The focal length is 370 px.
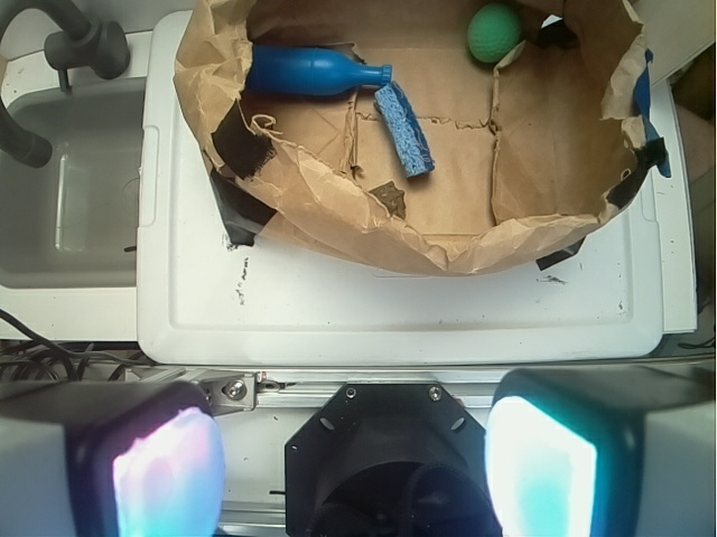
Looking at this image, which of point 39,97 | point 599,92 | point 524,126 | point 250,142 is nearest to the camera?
point 250,142

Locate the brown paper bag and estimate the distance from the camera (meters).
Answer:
(325,201), 0.165 meters

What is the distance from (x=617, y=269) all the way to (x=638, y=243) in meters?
0.028

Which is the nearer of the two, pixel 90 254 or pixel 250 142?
pixel 250 142

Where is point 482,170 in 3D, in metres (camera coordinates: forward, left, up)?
(0.278, -0.108, 0.079)

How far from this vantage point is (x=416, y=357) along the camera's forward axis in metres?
0.277

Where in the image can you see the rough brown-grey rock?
(389,199)

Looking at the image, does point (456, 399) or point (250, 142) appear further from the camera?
point (456, 399)

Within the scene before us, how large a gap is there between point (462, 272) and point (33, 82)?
435 mm

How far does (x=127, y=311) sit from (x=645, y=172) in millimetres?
358

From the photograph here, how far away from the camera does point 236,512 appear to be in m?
0.279

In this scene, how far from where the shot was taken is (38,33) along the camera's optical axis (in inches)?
12.29

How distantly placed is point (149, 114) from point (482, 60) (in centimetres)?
27.1

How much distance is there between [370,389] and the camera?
26.9 cm

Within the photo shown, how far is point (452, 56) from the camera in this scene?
0.937 feet

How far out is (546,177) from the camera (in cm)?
27.5

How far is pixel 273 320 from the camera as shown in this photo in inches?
11.11

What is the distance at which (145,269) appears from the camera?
0.287 m

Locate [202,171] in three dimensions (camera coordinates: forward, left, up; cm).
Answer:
(29.1, 11.0, 8.1)
